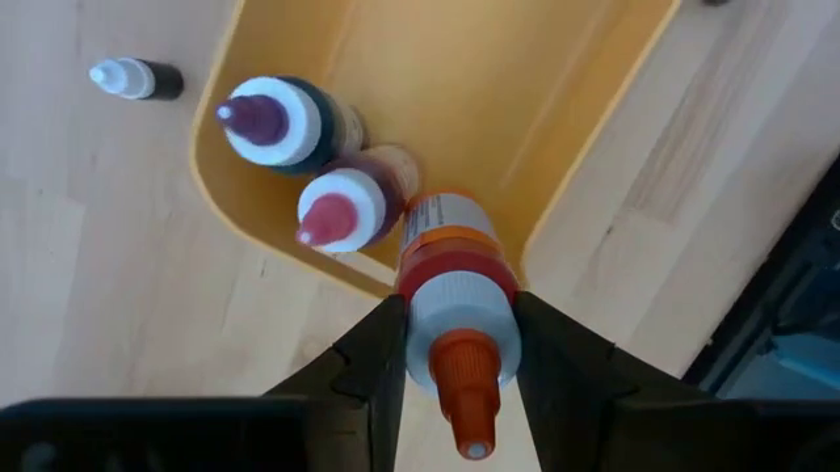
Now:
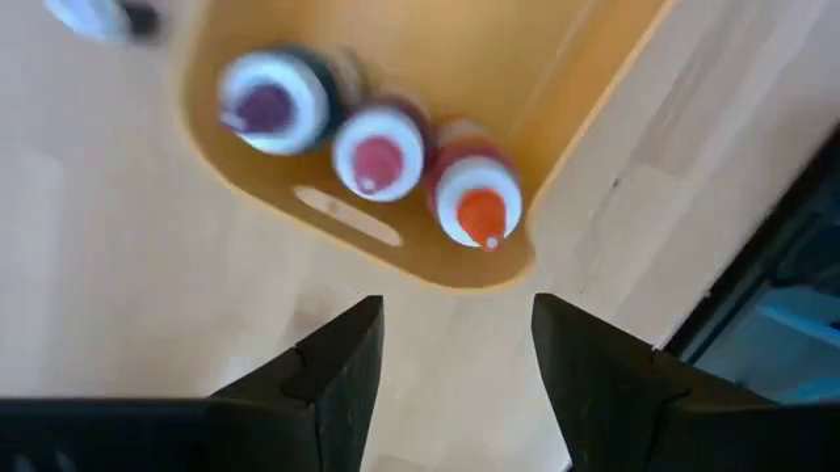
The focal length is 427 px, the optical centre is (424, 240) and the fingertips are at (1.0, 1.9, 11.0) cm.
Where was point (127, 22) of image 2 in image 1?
[154, 84]
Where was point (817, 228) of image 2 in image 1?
[814, 274]
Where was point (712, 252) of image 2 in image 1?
[710, 297]
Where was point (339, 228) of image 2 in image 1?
[342, 271]
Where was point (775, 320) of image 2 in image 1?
[796, 372]
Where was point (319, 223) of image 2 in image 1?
[320, 265]
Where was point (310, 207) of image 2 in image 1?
[311, 249]
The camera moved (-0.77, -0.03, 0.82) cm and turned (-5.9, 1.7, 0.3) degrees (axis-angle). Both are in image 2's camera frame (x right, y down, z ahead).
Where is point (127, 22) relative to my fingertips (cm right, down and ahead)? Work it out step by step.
Match in image 1: (154, 84)
Lens distortion: small
Corrected for the turn = (154, 84) rotated by (5.9, -1.7, -0.3) degrees = (122, 30)
Parallax in y = 30 - 22 = 8 px, too small to triangulate
Estimated depth ≈ 17.9 cm
Right of the camera ≈ -12.6 cm
Down from the camera ≈ -9.3 cm
From the fingertips = (right, down, depth) - fingertips = (-12.6, -9.3, 17.9) - (1.0, 1.9, 11.0) = (-13.6, -11.2, 6.9) cm
Between the fingers? no
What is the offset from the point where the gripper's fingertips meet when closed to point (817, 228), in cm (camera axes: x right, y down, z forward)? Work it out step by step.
Match in image 1: (814, 274)
Lens distortion: small
Corrected for the turn = (814, 274) rotated by (5.9, -1.7, -0.3) degrees = (790, 228)
Parallax in x = 790 - 817 = -27 px
Pixels from centre = 790 - 424 = 366 px
Depth = (focal length * move right - pixels from centre * move ahead) / parallax = (427 * (-0.77) - 366 * 0.82) / (-27) = (-328.79 - 300.12) / (-27) = -628.91 / (-27) = 23.3 cm
Right of the camera ≈ 21.8 cm
Down from the camera ≈ -0.7 cm
From the fingertips = (right, down, depth) - fingertips = (21.8, -0.7, 23.3) - (1.0, 1.9, 11.0) = (20.8, -2.6, 12.3) cm
Between the fingers? no
